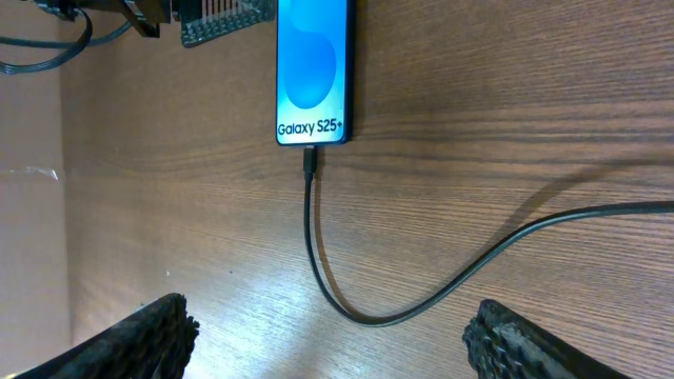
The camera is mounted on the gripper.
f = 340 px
displacement to the phone, fingertip origin, gripper axes
a. 1 in to the left, then 2 in up, then 8 in forward
b. 1 in to the left, then 2 in down, then 8 in forward
a. 1 in to the left, then 2 in up, then 8 in forward
